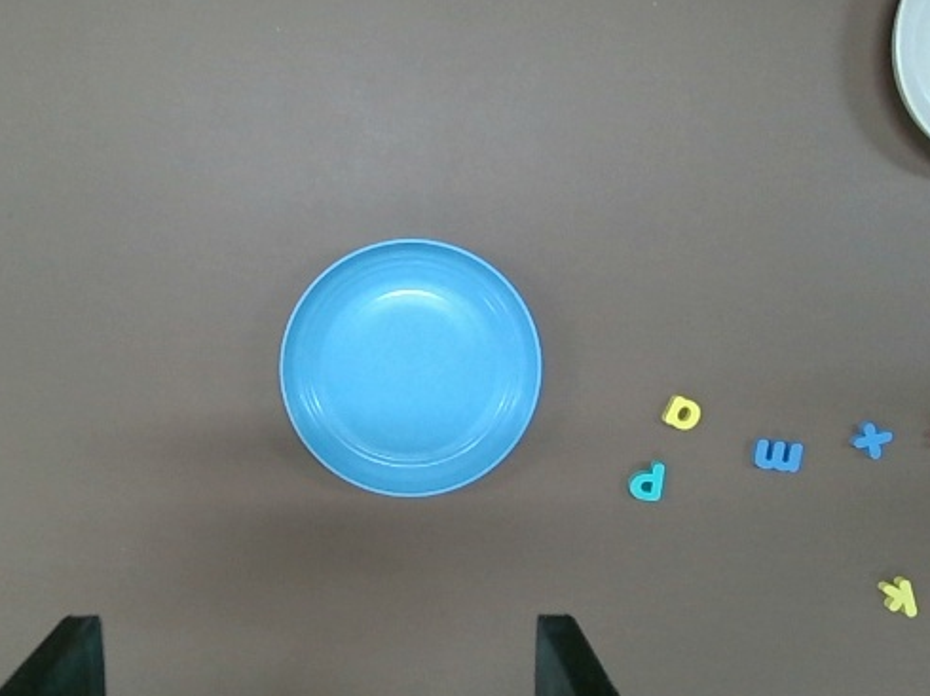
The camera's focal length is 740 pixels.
Prompt: distance camera the blue plate @ [410, 344]
[A] 202.6 inches [B] 97.4 inches [C] 22.5 inches [D] 46.8 inches
Response: [C] 22.5 inches

Prompt: Lateral offset, tool tip to the blue plate @ [410, 344]?
[A] right 1.7 inches [B] left 1.7 inches
Response: [A] right 1.7 inches

Prompt: In the wrist camera's image, what's the vertical gap between the blue plate @ [410, 344] and the gripper's pointing direction?
[A] up 1.3 inches [B] down 1.3 inches
Response: [A] up 1.3 inches

